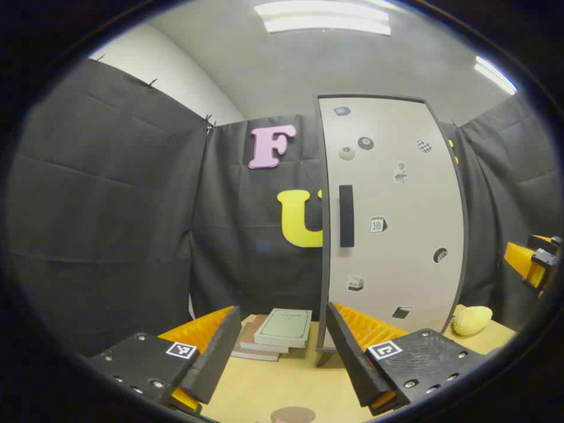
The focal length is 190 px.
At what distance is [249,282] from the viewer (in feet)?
2.826

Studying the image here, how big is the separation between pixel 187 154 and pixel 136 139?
37.3 cm

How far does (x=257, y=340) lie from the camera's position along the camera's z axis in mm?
494

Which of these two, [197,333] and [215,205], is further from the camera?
[215,205]

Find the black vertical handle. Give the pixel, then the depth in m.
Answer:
(346, 215), 0.391 m

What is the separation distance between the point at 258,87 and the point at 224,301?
2.741 metres

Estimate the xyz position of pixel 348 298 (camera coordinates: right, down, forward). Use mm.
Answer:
(149, 222, 364)

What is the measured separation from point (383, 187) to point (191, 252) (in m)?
0.950

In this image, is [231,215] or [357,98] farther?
[231,215]

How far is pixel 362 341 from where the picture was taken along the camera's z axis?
0.253 ft

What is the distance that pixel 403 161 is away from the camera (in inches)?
14.73

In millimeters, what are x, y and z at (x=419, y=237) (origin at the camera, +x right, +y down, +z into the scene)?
(308, 64, 338)

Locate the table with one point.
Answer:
(272, 388)

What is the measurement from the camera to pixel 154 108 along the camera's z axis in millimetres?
852

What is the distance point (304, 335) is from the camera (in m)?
0.499

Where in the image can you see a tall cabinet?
(396, 223)

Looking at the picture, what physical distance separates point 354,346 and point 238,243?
854mm

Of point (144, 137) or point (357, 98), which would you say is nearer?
point (357, 98)

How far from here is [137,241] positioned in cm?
80.7

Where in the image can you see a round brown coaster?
[293,416]

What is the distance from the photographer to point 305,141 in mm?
965
